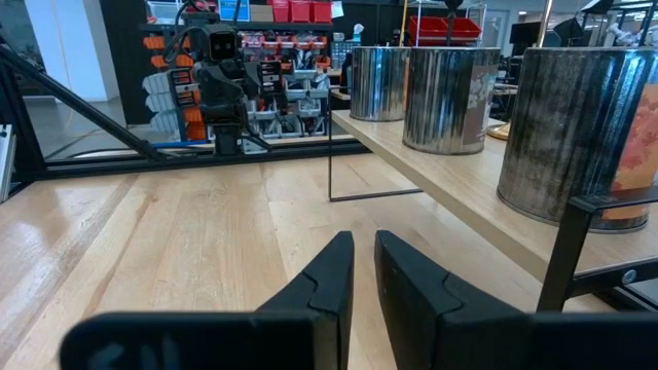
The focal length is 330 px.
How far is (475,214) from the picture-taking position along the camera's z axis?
0.19 metres

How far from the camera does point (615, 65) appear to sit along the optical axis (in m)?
0.16

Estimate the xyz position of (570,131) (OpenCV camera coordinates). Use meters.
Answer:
(0.124, -0.029, 0.170)

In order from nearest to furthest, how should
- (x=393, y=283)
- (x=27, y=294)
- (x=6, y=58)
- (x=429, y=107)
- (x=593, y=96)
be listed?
(x=393, y=283)
(x=593, y=96)
(x=429, y=107)
(x=27, y=294)
(x=6, y=58)

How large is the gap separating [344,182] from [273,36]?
5.993 feet

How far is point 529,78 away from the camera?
18.1 centimetres

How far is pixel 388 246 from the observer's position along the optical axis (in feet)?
0.30

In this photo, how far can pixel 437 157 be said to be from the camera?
0.29m

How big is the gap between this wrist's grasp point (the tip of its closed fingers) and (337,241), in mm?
16

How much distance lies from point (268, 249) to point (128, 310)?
0.16 meters

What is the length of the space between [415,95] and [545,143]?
13.7cm

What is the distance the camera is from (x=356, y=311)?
31.8cm

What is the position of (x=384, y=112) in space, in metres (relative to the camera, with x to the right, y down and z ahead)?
(0.068, -0.095, 0.423)

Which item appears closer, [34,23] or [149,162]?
[149,162]

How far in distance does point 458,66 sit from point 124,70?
4091 mm

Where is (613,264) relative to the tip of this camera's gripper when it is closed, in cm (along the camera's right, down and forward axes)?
(11.6, 1.6, 3.7)

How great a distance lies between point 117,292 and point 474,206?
0.35 meters

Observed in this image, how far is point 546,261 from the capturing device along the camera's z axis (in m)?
0.15

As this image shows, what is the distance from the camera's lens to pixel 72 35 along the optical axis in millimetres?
3911

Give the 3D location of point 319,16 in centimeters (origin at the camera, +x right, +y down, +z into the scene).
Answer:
(-7.2, -110.7, 215.0)

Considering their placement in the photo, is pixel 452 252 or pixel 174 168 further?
pixel 174 168

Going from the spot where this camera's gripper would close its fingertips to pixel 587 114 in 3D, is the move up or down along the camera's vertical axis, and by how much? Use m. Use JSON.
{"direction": "up", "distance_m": 0.055}

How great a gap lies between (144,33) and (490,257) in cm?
281.6

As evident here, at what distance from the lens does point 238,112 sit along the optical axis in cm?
67.6

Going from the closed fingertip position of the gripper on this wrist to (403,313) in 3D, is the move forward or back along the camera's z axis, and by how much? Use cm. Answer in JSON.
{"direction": "back", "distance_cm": 3.3}

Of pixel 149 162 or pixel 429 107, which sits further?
pixel 149 162

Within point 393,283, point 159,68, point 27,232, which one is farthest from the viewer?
point 159,68
